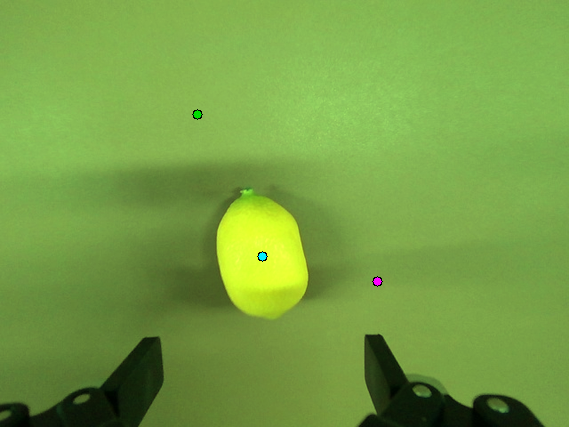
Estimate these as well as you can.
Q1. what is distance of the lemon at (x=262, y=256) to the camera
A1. ~8.6 inches

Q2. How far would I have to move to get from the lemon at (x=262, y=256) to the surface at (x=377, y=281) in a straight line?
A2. ~4.4 inches

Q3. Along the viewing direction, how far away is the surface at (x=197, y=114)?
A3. ~9.9 inches

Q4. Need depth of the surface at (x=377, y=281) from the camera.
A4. ~11.0 inches

